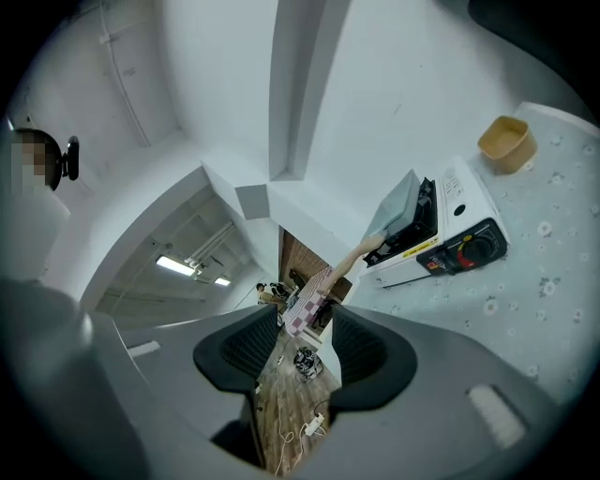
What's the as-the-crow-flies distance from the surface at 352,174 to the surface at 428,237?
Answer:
approx 579 mm
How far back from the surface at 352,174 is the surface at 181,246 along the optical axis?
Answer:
That's about 1738 mm.
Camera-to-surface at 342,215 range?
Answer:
Maybe 822 mm.
